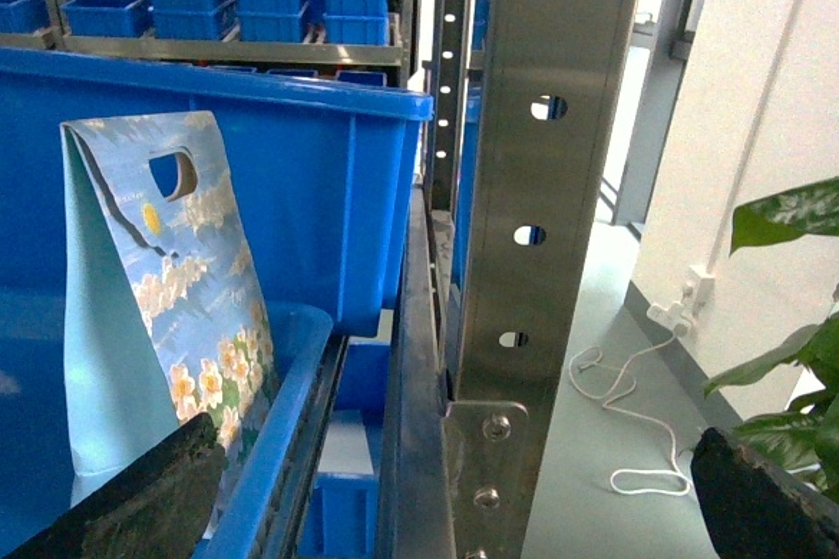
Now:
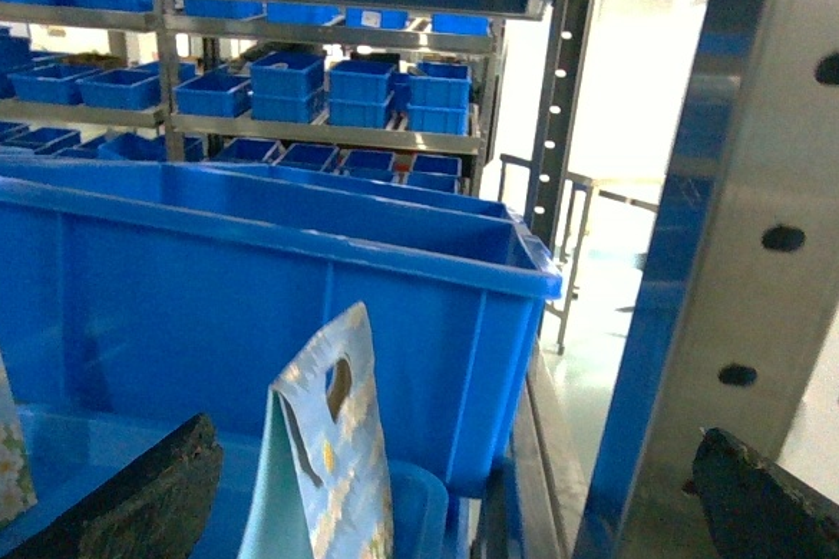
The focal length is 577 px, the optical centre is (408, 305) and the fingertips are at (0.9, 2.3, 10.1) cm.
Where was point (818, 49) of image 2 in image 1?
out of view
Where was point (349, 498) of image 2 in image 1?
[198, 286]
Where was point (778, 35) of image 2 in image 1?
out of view
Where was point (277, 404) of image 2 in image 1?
[71, 142]
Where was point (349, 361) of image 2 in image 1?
[192, 158]
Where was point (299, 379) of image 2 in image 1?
[103, 130]
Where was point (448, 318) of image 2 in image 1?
[320, 150]
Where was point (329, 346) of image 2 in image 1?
[158, 131]
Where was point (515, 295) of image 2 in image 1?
[384, 118]
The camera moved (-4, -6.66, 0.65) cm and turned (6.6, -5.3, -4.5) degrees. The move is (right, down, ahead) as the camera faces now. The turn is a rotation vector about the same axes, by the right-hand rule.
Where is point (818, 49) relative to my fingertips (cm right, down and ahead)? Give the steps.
Same point in image 1: out of view, so can't triangulate
Estimated depth: about 16.4 cm
Right of the camera = (x - centre x) * depth / focal length = (818 - 408) * 16.4 / 577 = 11.7 cm
Down from the camera = (y - centre y) * depth / focal length = (49 - 305) * 16.4 / 577 = -7.3 cm
From the fingertips = (right, down, depth) - fingertips = (11.7, -7.3, 16.4) - (0.9, 2.3, 10.1) = (10.8, -9.6, 6.3) cm
Between the fingers? no
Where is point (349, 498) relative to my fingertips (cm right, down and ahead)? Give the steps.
Same point in image 1: (198, 286)
Lens distortion: small
With the camera's turn undone = (198, 286) rotated by (-6.6, 5.3, 4.5) degrees = (256, 338)
Parallax in y = 338 - 498 = -160 px
Pixels from centre = 338 - 305 = 33 px
Depth = (focal length * move down - pixels from centre * move ahead) / parallax = (577 * (-6.66) - 33 * 0.65) / (-160) = (-3842.82 - 21.45) / (-160) = -3864.27 / (-160) = 24.2 cm
Right of the camera = (x - centre x) * depth / focal length = (349 - 408) * 24.2 / 577 = -2.5 cm
Down from the camera = (y - centre y) * depth / focal length = (498 - 305) * 24.2 / 577 = 8.1 cm
From the fingertips = (right, down, depth) - fingertips = (-2.5, 8.1, 24.2) - (0.9, 2.3, 10.1) = (-3.4, 5.8, 14.1) cm
Between the fingers? no
